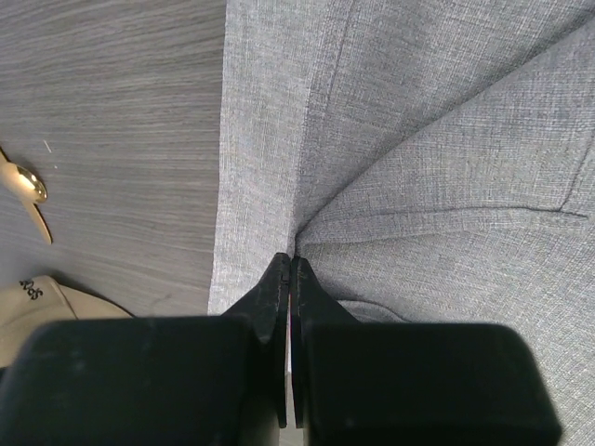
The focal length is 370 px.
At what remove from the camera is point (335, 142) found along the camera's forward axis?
0.589 ft

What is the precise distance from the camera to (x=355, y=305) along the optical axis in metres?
0.211

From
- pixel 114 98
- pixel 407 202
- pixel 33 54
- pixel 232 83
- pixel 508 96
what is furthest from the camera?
pixel 33 54

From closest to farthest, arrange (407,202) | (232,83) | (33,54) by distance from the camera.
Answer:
(407,202), (232,83), (33,54)

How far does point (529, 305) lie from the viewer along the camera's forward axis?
170 millimetres

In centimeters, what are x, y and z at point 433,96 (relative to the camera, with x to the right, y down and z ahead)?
(5.7, -5.4, 15.3)

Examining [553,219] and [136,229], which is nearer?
[553,219]

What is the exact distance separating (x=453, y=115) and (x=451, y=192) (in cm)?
3.4

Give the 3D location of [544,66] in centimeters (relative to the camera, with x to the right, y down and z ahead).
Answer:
(8.9, -5.6, 13.0)

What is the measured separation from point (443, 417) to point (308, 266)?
3.99 inches

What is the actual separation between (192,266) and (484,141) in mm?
213

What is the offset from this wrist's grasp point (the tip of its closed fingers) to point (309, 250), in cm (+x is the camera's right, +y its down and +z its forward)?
(0.9, -0.2, 6.2)

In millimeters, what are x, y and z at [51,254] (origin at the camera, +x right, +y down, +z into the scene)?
(-258, 33, 377)

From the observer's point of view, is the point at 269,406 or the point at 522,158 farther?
the point at 522,158

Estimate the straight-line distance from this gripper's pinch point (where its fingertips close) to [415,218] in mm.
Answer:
66

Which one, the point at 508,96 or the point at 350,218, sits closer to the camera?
the point at 508,96

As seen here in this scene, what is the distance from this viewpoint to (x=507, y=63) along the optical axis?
13.8cm

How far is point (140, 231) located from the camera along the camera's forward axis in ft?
0.948

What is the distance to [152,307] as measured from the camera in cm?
32.6

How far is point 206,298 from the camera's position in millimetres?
284

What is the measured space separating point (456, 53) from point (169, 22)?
15.1 cm

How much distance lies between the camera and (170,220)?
26.6cm

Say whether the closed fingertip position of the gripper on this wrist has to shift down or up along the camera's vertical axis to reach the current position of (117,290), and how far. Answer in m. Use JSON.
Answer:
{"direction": "down", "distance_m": 0.047}

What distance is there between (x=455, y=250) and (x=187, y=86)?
0.172 meters

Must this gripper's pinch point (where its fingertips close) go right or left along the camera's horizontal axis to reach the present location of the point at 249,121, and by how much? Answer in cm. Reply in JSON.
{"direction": "left", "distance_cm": 2.4}

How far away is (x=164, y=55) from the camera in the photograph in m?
0.209
